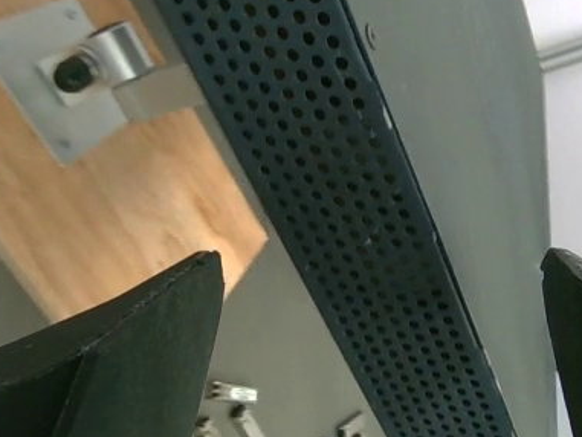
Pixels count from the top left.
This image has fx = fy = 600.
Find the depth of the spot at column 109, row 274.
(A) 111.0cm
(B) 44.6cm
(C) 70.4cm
B
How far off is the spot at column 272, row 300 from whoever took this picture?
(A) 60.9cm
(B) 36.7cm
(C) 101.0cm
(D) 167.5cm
A
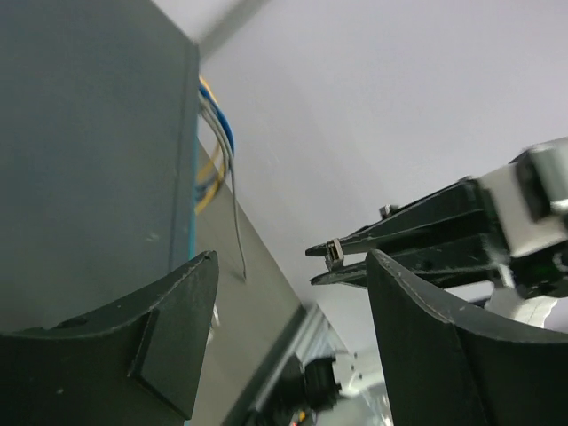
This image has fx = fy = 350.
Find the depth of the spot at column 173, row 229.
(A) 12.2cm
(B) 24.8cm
B
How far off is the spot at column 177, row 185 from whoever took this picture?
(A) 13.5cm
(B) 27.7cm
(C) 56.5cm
B
